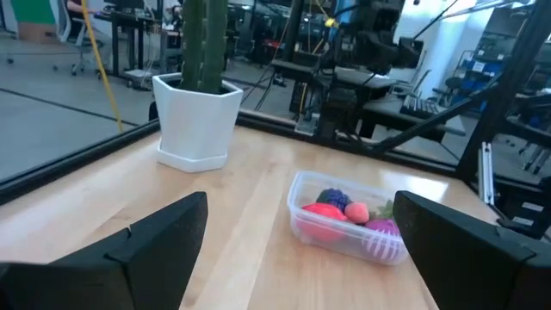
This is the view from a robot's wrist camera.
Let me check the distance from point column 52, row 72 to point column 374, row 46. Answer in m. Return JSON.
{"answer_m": 4.47}
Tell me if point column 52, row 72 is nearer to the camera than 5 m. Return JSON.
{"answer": true}
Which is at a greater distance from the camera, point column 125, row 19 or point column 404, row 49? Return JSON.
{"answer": "point column 125, row 19"}
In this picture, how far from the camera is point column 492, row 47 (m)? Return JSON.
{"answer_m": 3.73}
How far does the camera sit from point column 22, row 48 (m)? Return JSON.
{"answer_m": 4.08}
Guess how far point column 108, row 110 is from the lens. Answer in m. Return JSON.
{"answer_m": 2.75}
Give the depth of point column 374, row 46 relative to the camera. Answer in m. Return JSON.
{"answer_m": 0.51}
